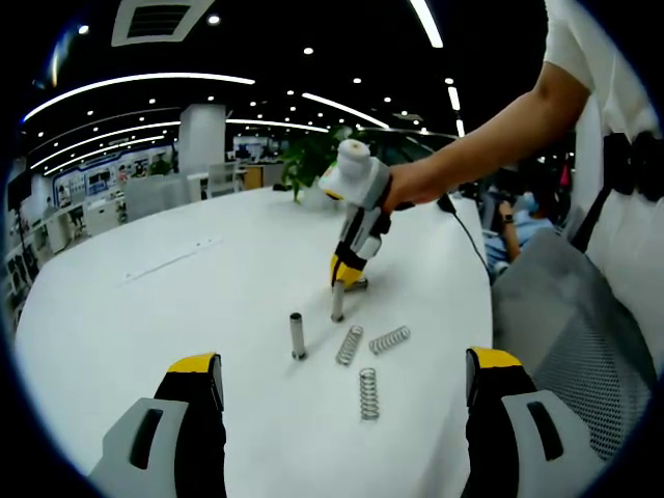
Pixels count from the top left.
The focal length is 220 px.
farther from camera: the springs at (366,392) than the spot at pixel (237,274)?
No

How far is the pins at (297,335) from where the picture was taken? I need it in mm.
It's about 197 millimetres away.

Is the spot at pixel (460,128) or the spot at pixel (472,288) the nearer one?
Closer: the spot at pixel (472,288)

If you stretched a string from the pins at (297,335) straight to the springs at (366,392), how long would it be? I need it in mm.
Roughly 88 millimetres in a straight line.

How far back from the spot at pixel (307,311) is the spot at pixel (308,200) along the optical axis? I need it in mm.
My estimate is 491 millimetres.

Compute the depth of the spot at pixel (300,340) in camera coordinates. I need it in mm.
It's roughly 201 millimetres from the lens.

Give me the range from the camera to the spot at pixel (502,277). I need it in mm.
Its depth is about 345 millimetres.

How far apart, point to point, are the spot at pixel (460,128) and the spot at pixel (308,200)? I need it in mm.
About 5769 millimetres apart.

